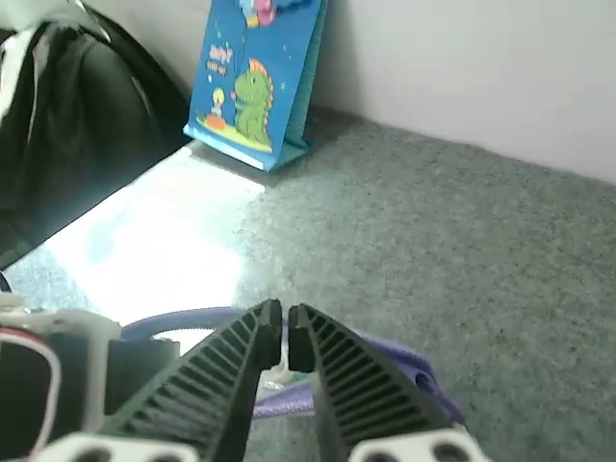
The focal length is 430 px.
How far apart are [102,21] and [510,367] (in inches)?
33.31

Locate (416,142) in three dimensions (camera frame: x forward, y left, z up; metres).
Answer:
(0.549, -0.124, 0.112)

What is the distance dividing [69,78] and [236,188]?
403 mm

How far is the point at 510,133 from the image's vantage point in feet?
1.570

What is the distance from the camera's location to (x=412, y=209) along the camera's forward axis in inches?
18.39

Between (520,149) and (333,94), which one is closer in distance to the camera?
(520,149)

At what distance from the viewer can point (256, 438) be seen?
0.331m

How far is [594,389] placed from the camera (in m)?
0.306

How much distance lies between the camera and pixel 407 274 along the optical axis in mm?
408

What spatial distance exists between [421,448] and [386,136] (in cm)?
53.1

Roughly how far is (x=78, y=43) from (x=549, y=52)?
70.9cm

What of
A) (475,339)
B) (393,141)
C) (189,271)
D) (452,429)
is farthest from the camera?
(393,141)

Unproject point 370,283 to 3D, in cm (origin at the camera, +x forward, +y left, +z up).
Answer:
(41.0, -4.9, -4.9)

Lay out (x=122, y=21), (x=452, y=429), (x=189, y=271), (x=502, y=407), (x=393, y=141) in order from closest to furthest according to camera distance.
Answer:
(x=452, y=429)
(x=502, y=407)
(x=189, y=271)
(x=393, y=141)
(x=122, y=21)

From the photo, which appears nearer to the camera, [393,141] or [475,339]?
[475,339]

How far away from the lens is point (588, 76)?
391mm

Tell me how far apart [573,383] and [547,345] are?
32mm

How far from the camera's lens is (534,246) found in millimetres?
401

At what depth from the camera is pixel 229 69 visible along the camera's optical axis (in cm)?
58.6

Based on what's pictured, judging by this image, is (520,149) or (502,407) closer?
(502,407)

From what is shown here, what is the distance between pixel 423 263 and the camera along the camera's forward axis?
41.4 centimetres

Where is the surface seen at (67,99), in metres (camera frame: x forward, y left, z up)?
(0.740, 0.426, 0.224)

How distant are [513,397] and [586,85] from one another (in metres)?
0.286
